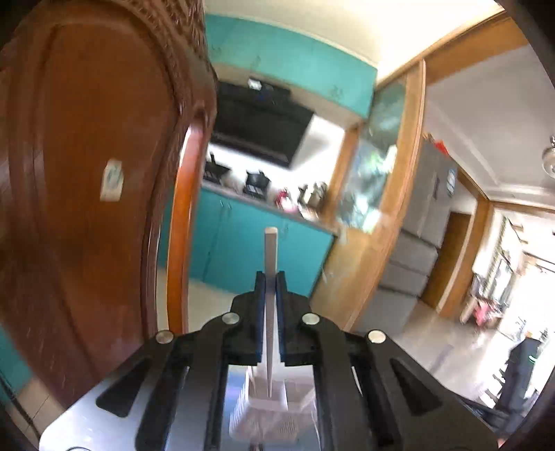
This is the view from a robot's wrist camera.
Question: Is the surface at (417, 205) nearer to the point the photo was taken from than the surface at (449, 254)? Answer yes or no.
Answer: yes

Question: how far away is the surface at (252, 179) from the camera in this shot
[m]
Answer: 1.71

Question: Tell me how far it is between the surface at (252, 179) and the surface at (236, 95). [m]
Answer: 0.73

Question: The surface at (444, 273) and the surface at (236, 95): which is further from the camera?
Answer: surface at (444, 273)

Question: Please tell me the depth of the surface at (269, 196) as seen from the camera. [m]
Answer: 1.96

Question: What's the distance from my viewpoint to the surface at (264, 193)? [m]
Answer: 1.76

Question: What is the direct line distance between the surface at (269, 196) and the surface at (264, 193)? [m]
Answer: 0.20

